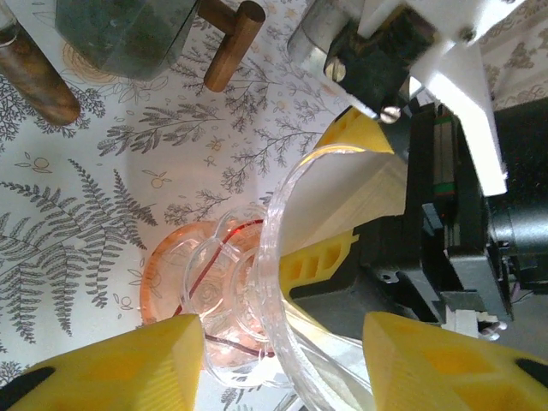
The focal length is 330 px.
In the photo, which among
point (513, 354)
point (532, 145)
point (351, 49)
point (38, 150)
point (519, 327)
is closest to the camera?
point (513, 354)

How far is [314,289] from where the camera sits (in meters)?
0.125

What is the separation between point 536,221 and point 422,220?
1.54 inches

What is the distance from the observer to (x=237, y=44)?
241mm

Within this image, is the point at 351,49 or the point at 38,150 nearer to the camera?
the point at 351,49

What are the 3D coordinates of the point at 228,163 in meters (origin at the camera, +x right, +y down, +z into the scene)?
(-0.043, -0.038, 0.294)

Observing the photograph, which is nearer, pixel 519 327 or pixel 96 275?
pixel 96 275

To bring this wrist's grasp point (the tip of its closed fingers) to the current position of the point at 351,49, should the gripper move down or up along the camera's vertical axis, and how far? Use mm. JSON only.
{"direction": "up", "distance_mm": 75}

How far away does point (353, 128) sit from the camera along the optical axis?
0.575 feet

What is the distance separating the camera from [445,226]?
107 mm

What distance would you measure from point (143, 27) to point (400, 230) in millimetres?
205

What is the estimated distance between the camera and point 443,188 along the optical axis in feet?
0.353

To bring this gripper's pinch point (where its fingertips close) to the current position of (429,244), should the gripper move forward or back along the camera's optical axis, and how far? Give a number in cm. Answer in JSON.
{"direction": "forward", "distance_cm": 1.8}

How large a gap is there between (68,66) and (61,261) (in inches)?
5.50

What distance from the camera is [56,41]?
0.778 ft

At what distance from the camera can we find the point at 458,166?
11.2 centimetres

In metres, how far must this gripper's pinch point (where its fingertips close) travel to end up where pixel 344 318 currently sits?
0.046

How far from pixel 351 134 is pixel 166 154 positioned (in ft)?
0.501

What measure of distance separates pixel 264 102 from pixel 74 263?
0.222m

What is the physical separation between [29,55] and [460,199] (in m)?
0.191

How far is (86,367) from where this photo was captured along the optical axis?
6.5 cm

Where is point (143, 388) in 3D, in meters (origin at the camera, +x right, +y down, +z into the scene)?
(-0.023, 0.032, 0.057)

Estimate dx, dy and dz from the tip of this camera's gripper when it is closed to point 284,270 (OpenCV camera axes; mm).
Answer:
(2, -5, 60)

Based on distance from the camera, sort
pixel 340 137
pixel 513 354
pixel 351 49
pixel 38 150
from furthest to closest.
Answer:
pixel 38 150 → pixel 340 137 → pixel 351 49 → pixel 513 354

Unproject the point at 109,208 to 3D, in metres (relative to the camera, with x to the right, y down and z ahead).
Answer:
(-0.116, 0.002, 0.229)

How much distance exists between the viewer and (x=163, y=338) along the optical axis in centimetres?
7.5

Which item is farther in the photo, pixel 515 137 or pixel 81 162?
pixel 81 162
